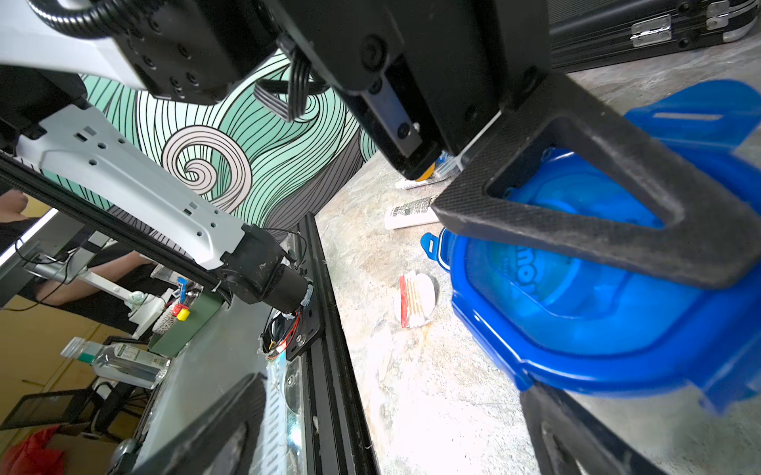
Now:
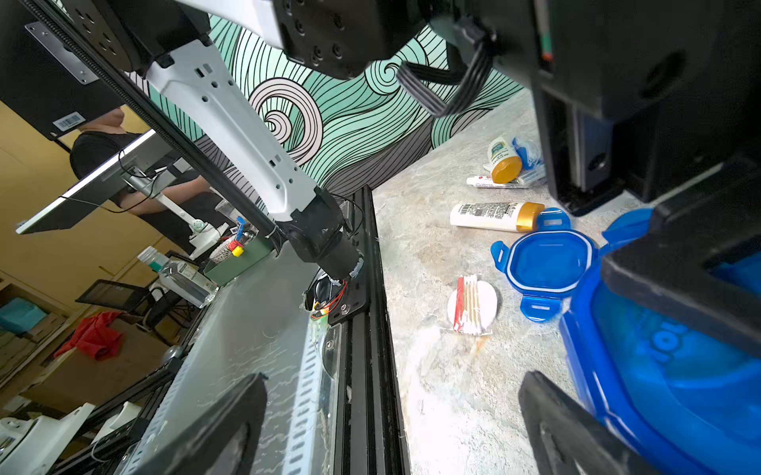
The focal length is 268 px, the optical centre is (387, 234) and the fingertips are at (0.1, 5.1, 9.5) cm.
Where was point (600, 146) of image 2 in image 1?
[398, 118]
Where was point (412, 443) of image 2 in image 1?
[379, 449]
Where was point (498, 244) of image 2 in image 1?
[427, 236]
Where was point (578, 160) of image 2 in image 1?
[389, 132]
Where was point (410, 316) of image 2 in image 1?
[363, 327]
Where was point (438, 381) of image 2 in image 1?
[395, 380]
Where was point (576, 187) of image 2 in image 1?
[402, 155]
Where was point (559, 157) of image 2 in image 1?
[378, 135]
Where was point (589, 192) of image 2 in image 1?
[415, 157]
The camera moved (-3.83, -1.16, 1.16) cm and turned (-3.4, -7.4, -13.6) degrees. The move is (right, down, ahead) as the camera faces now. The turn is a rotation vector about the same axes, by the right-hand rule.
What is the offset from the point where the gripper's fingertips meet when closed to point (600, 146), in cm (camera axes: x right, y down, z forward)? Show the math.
In image 1: (398, 118)
Lens distortion: small
With the camera's turn undone = (398, 118) rotated by (3.4, 7.4, 13.6) degrees = (464, 106)
Disparity in x = 464 - 600 = -136 px
Pixels from centre = 464 - 387 = 77 px
Depth = (focal length × move right - pixels from centre × move ahead) / disparity = (268 × (-3.83) - 77 × 1.16) / (-136) = (-1026.44 - 89.32) / (-136) = -1115.76 / (-136) = 8.2 cm
Right of the camera = (x - centre x) × depth / focal length = (600 - 387) × 8.2 / 268 = 6.5 cm
Down from the camera = (y - centre y) × depth / focal length = (146 - 234) × 8.2 / 268 = -2.7 cm
From the fingertips = (right, down, depth) - fingertips = (6.5, -2.7, 8.2) - (0.1, 5.1, 9.5) = (6.4, -7.8, -1.3) cm
Between the fingers? no
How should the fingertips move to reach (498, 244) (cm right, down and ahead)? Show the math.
In image 1: (427, 236)
Lens distortion: small
With the camera's turn undone = (427, 236) rotated by (3.4, 7.4, 13.6) degrees = (463, 234)
Disparity in x = 463 - 498 = -35 px
Pixels from centre = 463 - 387 = 76 px
Depth = (focal length × move right - pixels from centre × move ahead) / disparity = (268 × (-3.83) - 76 × 1.16) / (-35) = (-1026.44 - 88.16) / (-35) = -1114.6 / (-35) = 31.8 cm
Right of the camera = (x - centre x) × depth / focal length = (498 - 387) × 31.8 / 268 = 13.2 cm
Down from the camera = (y - centre y) × depth / focal length = (244 - 234) × 31.8 / 268 = 1.2 cm
From the fingertips = (right, down, depth) - fingertips = (13.2, 1.2, 31.8) - (0.1, 5.1, 9.5) = (13.1, -3.9, 22.3) cm
Between the fingers? no
